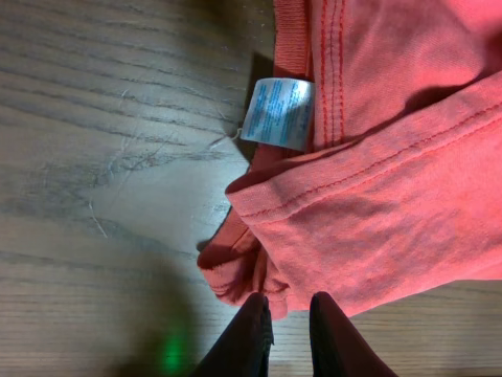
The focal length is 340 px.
(1) Under 200 millimetres from my fingertips to the white neck tag at (277, 113)?
Solution: yes
